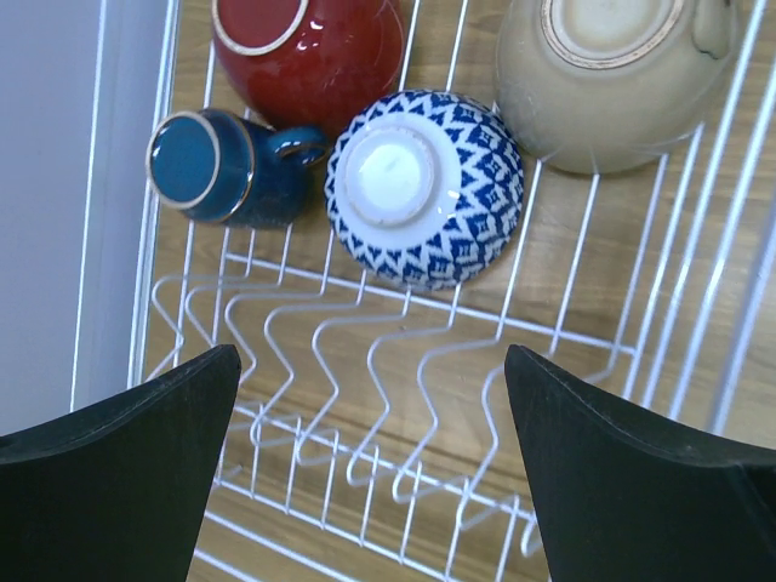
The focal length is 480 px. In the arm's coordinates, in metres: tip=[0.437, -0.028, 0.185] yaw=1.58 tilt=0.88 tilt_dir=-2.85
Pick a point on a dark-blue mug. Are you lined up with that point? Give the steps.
Dark-blue mug: pixel (227, 170)
Where the gripper would land if lowered straight down: (462, 314)
Gap right in the picture ≈ -0.104 m
Gap up in the picture ≈ 0.080 m
Picture right, in the arm's axes = (cos(yaw), sin(yaw)) = (cos(1.58), sin(1.58)) = (-0.009, 1.000)
Picture up, in the arm's axes = (-sin(yaw), cos(yaw)) = (-1.000, -0.009)
Move = gap right · picture right + gap up · picture up = -0.104 · (-0.009, 1.000) + 0.080 · (-1.000, -0.009) = (-0.079, -0.105) m
New position = tip + move = (0.437, -0.028) + (-0.079, -0.105) = (0.358, -0.133) m
Distance to move = √((-0.079)² + (-0.105)²) = 0.131 m
Lined up (within 0.02 m)? 0.131 ≥ 0.02, so no
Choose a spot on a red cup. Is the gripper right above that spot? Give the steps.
Red cup: pixel (306, 61)
Where the gripper would land if lowered straight down: (462, 314)
Gap right in the picture ≈ -0.071 m
Gap up in the picture ≈ 0.139 m
Picture right, in the arm's axes = (cos(yaw), sin(yaw)) = (cos(1.58), sin(1.58)) = (-0.009, 1.000)
Picture up, in the arm's axes = (-sin(yaw), cos(yaw)) = (-1.000, -0.009)
Move = gap right · picture right + gap up · picture up = -0.071 · (-0.009, 1.000) + 0.139 · (-1.000, -0.009) = (-0.138, -0.072) m
New position = tip + move = (0.437, -0.028) + (-0.138, -0.072) = (0.299, -0.100) m
Distance to move = √((-0.138)² + (-0.072)²) = 0.156 m
Lined up (within 0.02 m)? 0.156 ≥ 0.02, so no
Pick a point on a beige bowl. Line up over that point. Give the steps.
Beige bowl: pixel (608, 81)
Where the gripper would land if lowered straight down: (462, 314)
Gap right in the picture ≈ 0.075 m
Gap up in the picture ≈ 0.105 m
Picture right, in the arm's axes = (cos(yaw), sin(yaw)) = (cos(1.58), sin(1.58)) = (-0.009, 1.000)
Picture up, in the arm's axes = (-sin(yaw), cos(yaw)) = (-1.000, -0.009)
Move = gap right · picture right + gap up · picture up = 0.075 · (-0.009, 1.000) + 0.105 · (-1.000, -0.009) = (-0.106, 0.074) m
New position = tip + move = (0.437, -0.028) + (-0.106, 0.074) = (0.331, 0.046) m
Distance to move = √((-0.106)² + 0.074²) = 0.129 m
Lined up to begin with (within 0.02 m)? 0.129 ≥ 0.02, so no
